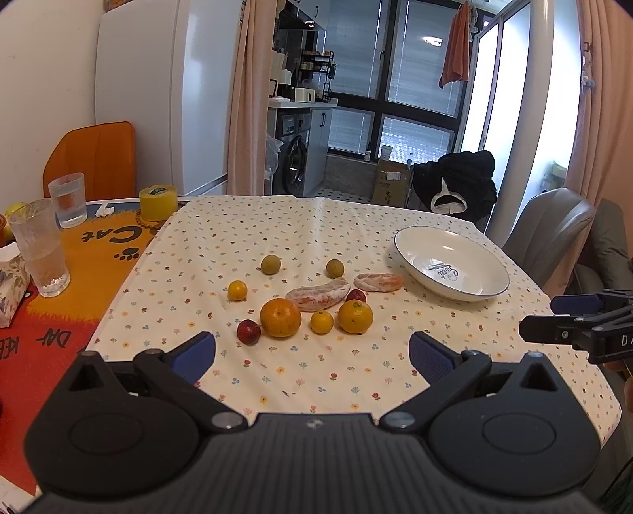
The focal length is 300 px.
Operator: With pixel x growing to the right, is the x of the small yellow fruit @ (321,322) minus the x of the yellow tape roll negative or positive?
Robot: Positive.
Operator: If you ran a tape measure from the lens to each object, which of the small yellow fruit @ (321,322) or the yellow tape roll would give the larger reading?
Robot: The yellow tape roll.
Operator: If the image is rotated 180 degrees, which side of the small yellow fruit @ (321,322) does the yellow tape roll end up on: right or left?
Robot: Right.
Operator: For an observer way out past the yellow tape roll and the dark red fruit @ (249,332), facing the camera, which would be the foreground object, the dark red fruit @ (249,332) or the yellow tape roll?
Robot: The yellow tape roll.
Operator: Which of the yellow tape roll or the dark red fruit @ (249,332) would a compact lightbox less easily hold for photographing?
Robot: The yellow tape roll.
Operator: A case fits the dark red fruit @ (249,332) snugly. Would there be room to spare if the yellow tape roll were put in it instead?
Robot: No.
